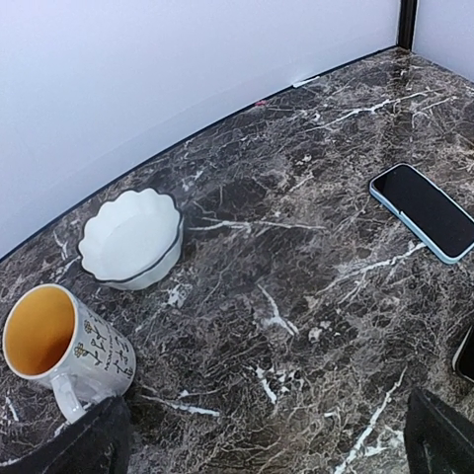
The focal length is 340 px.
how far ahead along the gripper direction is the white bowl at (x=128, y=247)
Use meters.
0.308 m along the approach axis.
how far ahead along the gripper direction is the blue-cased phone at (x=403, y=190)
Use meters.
0.333 m along the approach axis.
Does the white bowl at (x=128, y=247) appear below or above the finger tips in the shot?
The white bowl at (x=128, y=247) appears above the finger tips in the shot.
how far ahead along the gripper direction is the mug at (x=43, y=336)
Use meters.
0.147 m along the approach axis.
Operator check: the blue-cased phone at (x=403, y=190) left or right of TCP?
From what I can see, right.
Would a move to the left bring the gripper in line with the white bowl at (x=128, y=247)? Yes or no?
yes
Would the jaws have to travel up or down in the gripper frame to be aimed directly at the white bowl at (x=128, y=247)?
Move down.
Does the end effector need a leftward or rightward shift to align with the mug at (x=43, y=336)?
Going by the photo, left.
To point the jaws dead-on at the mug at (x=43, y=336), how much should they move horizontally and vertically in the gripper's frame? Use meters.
Shift 0.213 m left and 0.110 m down.
